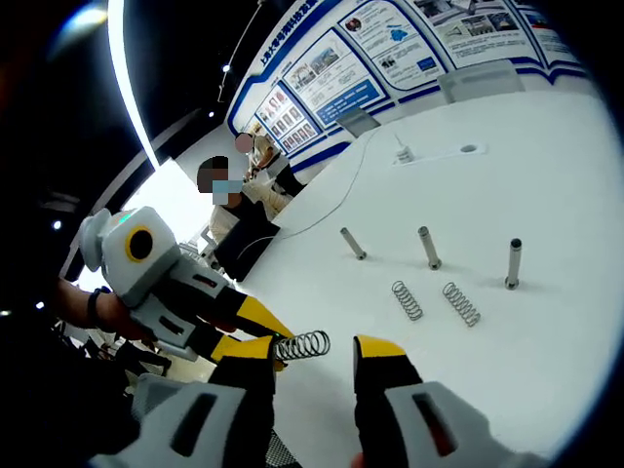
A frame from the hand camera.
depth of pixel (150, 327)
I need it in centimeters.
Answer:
10.7 centimeters
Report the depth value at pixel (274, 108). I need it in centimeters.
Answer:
283.6 centimeters
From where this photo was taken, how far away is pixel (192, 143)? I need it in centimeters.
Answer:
370.5 centimeters
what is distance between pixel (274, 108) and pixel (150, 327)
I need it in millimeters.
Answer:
3589 millimeters
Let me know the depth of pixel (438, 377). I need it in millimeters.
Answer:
125 millimeters
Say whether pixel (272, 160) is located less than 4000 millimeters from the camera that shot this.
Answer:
Yep
